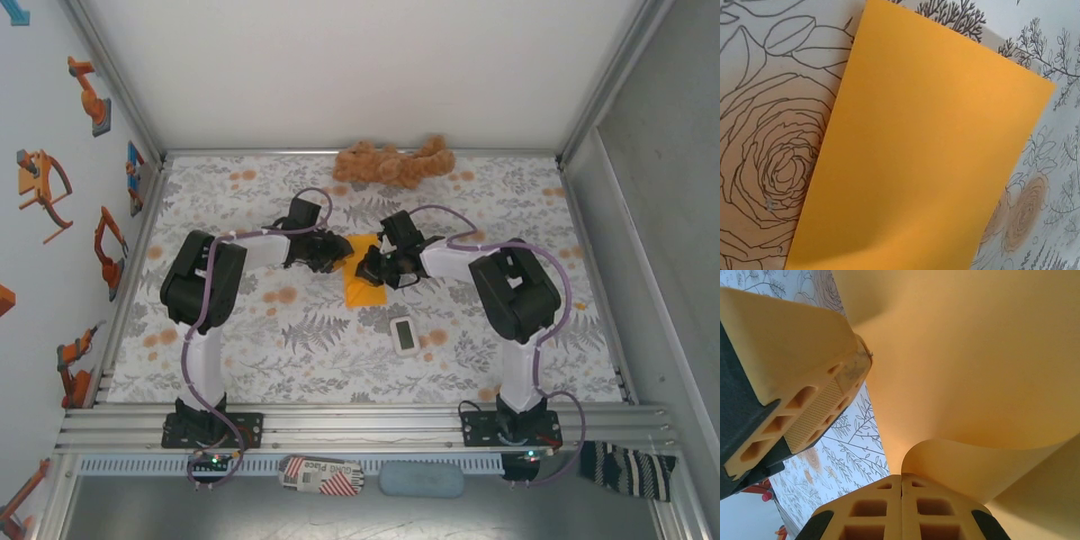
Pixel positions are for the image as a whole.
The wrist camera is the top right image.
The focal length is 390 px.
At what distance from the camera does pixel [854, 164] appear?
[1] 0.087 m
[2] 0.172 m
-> [1] 0.087 m
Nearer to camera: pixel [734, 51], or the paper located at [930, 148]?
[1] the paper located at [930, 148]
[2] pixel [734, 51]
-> [2] pixel [734, 51]
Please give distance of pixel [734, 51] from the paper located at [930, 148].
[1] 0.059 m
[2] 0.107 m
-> [1] 0.059 m
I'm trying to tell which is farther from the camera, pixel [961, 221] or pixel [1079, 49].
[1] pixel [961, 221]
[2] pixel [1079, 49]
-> [2] pixel [1079, 49]
